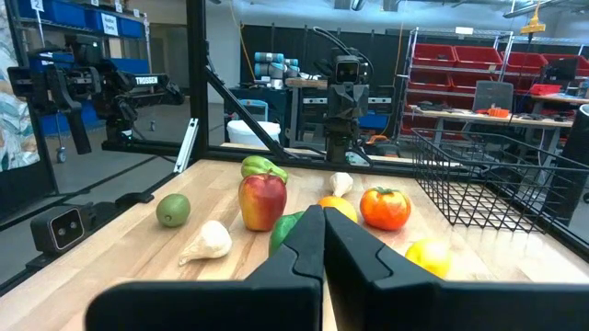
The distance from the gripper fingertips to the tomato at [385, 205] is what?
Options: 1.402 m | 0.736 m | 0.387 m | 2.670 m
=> 0.387 m
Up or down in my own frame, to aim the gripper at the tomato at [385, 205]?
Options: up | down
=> down
